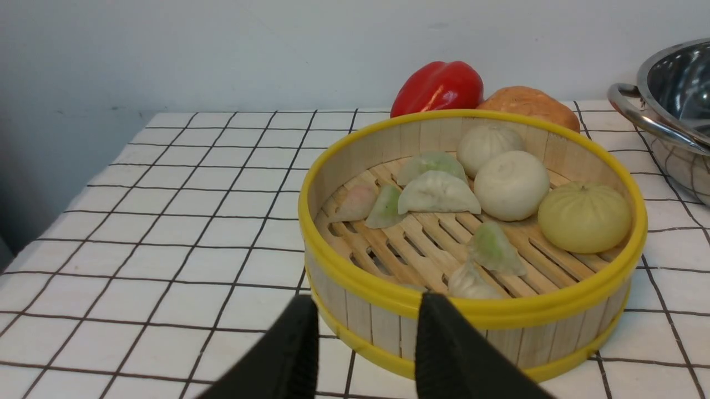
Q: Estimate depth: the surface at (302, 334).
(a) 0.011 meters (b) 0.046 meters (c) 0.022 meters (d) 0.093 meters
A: (d) 0.093 meters
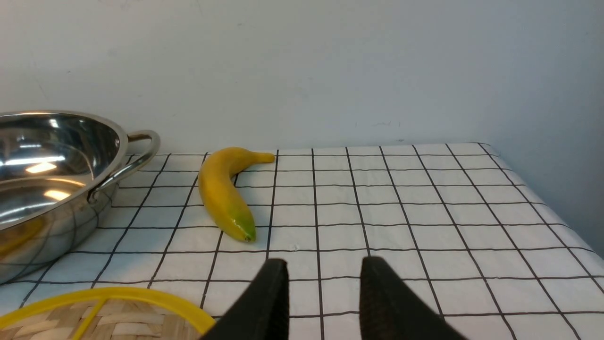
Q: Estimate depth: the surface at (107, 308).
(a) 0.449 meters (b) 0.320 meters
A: (b) 0.320 meters
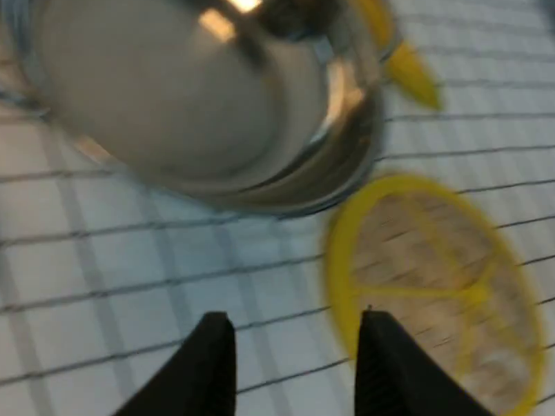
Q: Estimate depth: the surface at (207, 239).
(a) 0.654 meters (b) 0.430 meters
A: (b) 0.430 meters
